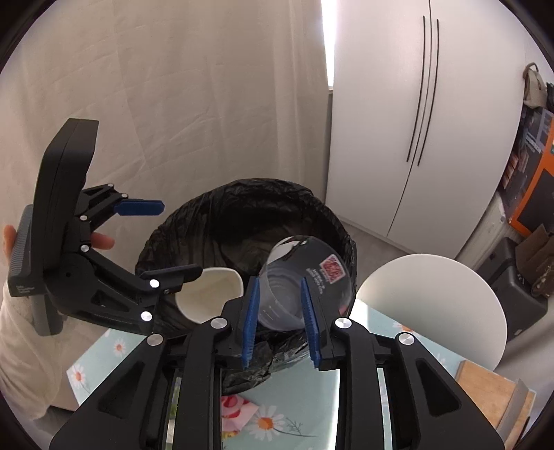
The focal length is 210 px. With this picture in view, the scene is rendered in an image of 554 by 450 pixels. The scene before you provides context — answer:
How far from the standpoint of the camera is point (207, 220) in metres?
0.304

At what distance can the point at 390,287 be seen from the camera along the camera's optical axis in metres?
0.360

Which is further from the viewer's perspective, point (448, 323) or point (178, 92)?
point (178, 92)

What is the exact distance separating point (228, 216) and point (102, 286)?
0.771 ft

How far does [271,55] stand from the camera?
1.851 feet

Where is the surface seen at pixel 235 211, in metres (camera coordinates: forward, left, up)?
(0.323, 0.062, 0.029)

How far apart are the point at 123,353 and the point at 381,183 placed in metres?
1.320

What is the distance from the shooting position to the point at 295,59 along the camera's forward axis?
2.132 feet

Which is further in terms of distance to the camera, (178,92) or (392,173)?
(392,173)

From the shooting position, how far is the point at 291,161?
940mm

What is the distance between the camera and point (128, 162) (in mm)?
416

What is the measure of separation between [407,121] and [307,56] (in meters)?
0.553

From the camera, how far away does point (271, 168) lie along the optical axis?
34.27 inches

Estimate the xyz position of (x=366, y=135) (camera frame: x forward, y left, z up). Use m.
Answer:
(0.989, -0.481, 0.507)

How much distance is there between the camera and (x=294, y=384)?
258 mm

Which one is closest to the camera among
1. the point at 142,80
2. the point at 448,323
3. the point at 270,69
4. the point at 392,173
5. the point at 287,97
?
the point at 448,323

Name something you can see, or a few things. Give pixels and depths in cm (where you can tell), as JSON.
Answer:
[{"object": "wooden cutting board", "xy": [492, 391]}, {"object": "white round chair", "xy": [450, 291], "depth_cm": 29.3}]

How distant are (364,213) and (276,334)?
131.3 cm
